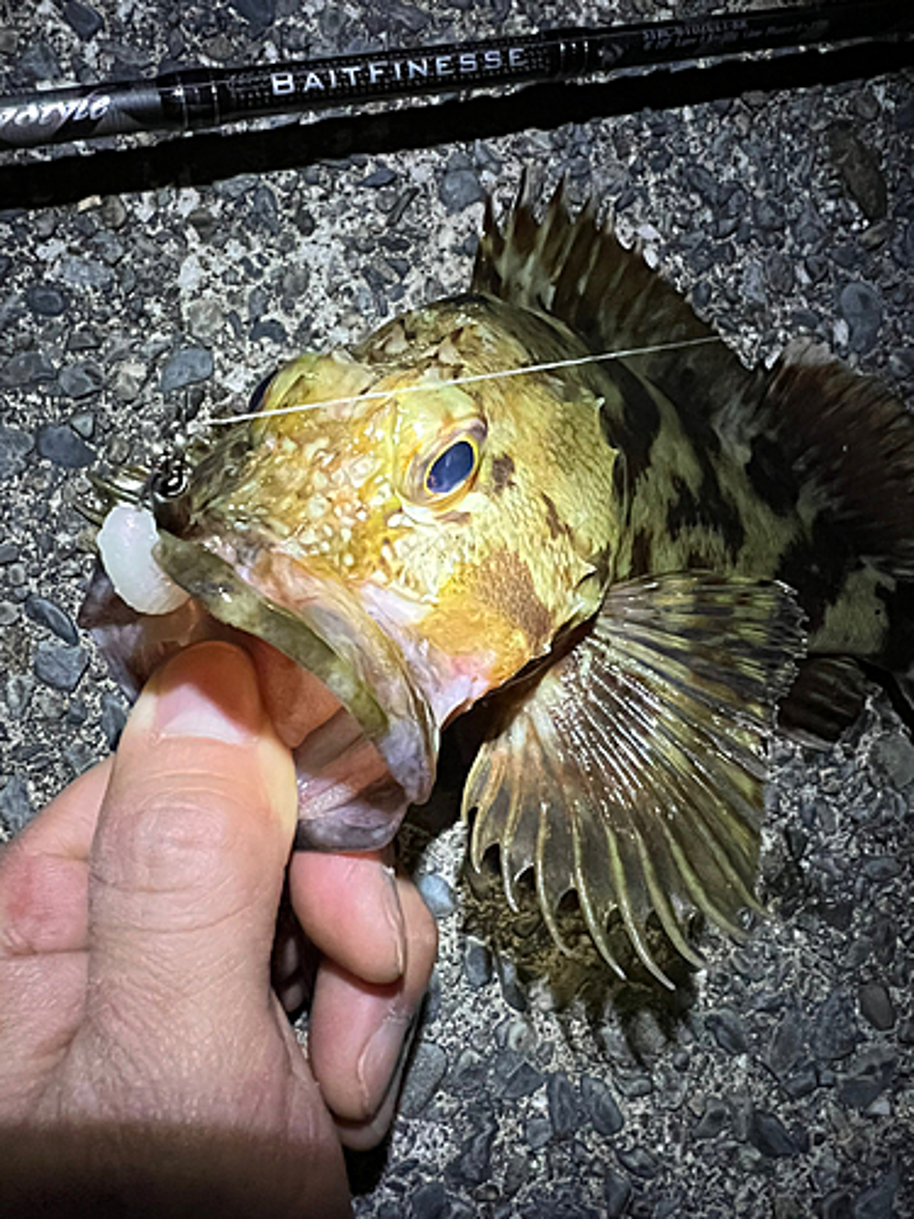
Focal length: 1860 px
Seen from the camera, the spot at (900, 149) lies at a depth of 44.4 cm.
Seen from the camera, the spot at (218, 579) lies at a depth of 28.0 cm.
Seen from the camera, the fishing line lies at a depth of 31.8 cm.
